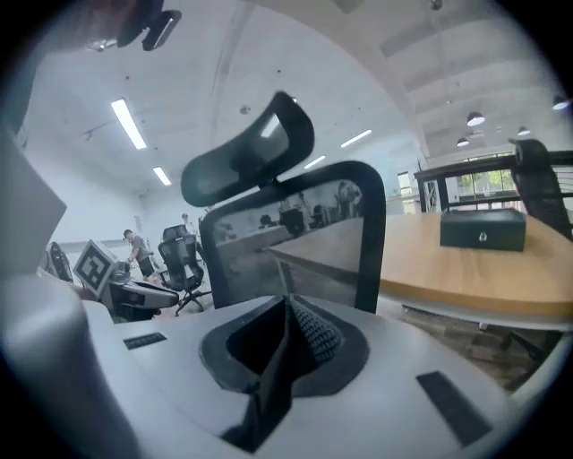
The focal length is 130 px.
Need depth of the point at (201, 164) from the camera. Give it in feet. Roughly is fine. 1 foot
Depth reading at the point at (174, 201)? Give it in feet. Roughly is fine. 13 feet
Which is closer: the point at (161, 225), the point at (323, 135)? the point at (161, 225)
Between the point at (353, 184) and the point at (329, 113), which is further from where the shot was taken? the point at (329, 113)
